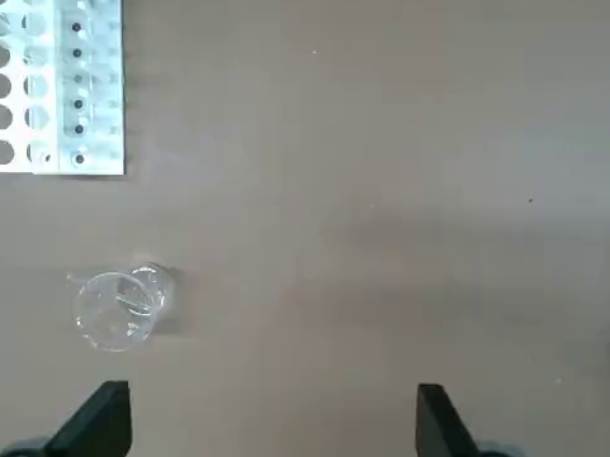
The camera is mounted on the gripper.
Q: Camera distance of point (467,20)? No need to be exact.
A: The range from the camera to point (467,20) is 22 inches.
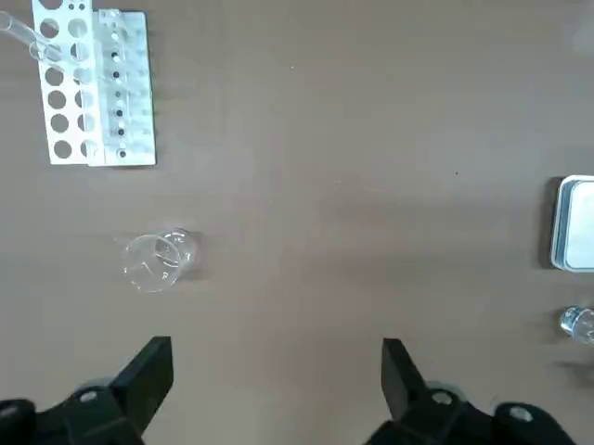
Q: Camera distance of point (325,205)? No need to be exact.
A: The range from the camera to point (325,205) is 22 inches.
